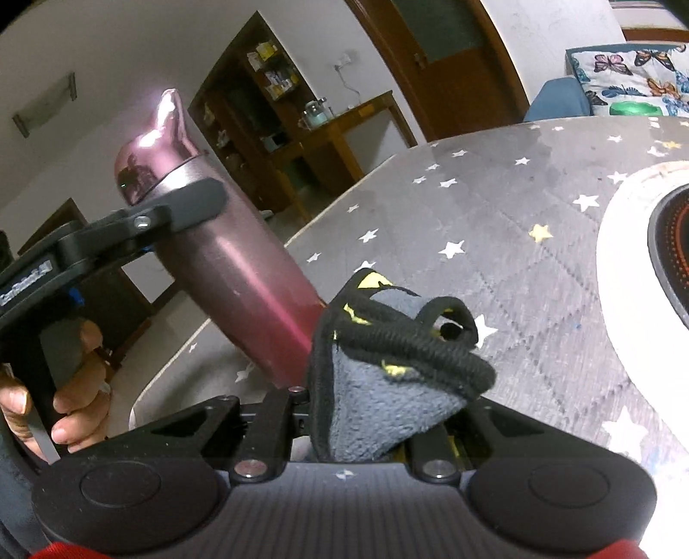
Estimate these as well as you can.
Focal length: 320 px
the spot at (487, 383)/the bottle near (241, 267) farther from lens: the bottle near (241, 267)
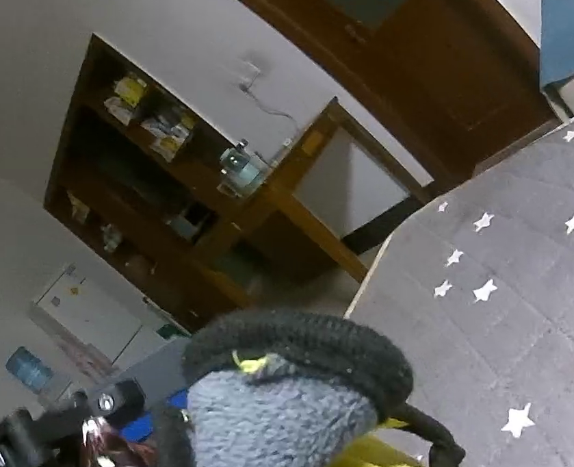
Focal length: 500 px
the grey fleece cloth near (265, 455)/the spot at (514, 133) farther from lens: the spot at (514, 133)
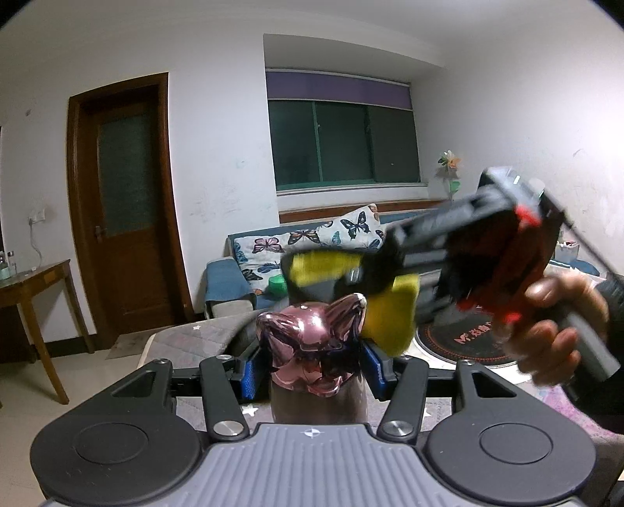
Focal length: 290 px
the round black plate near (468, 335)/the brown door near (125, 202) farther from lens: the brown door
